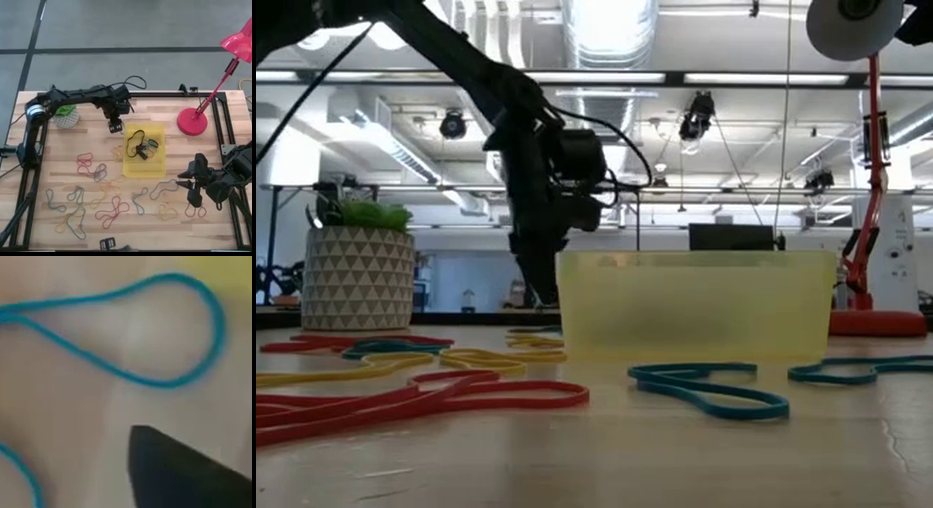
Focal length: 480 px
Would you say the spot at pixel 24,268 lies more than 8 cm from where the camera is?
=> Yep
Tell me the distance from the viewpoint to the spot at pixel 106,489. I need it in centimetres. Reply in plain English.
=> It's roughly 15.1 cm from the lens.
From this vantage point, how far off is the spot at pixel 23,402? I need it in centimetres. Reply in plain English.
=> 13.9 cm.
